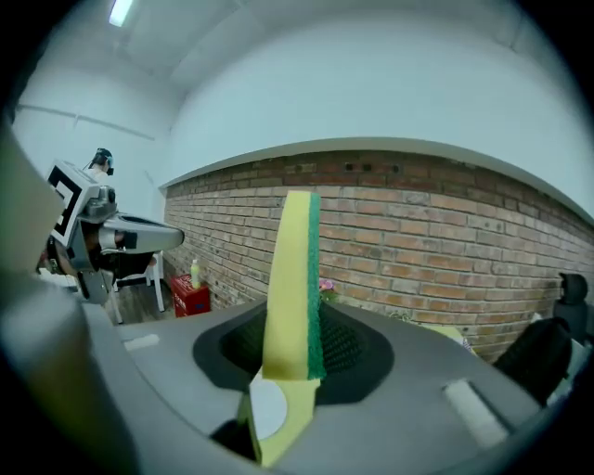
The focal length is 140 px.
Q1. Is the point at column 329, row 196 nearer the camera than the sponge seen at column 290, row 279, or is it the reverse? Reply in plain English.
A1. the sponge seen at column 290, row 279

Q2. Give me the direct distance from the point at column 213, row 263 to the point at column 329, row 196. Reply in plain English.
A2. Close to 90.7 centimeters.

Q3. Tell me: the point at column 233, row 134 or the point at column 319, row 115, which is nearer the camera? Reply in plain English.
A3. The point at column 319, row 115 is nearer.

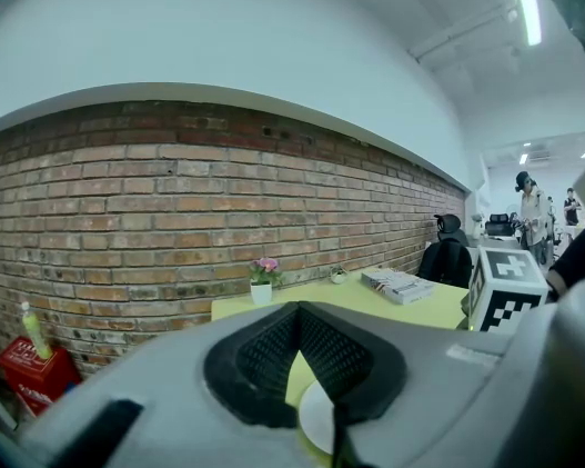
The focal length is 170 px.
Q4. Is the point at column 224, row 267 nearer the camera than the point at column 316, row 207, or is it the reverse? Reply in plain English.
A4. the point at column 224, row 267

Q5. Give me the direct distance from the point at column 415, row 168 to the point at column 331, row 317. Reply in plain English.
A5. Close to 149.9 centimeters.

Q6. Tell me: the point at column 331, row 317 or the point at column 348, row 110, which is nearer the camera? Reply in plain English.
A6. The point at column 331, row 317 is nearer.

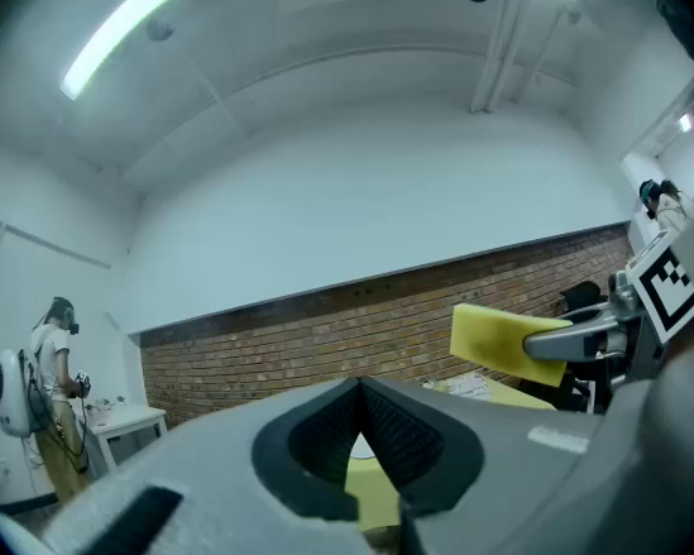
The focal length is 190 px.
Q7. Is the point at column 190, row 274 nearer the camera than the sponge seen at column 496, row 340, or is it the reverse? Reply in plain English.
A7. the sponge seen at column 496, row 340

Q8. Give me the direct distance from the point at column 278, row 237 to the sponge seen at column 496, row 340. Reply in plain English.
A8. Close to 117.6 centimeters.

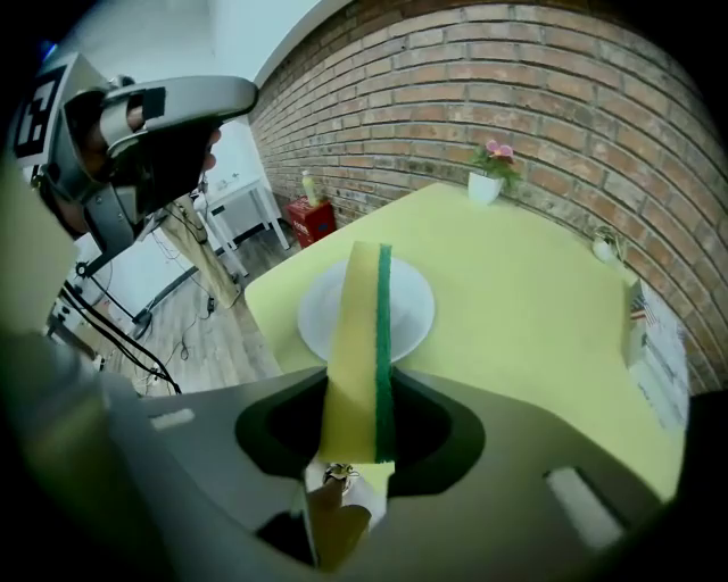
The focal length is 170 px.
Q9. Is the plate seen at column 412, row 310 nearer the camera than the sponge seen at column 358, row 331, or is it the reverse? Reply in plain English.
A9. the sponge

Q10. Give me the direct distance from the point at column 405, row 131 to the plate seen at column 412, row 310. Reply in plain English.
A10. Close to 59.9 centimeters.

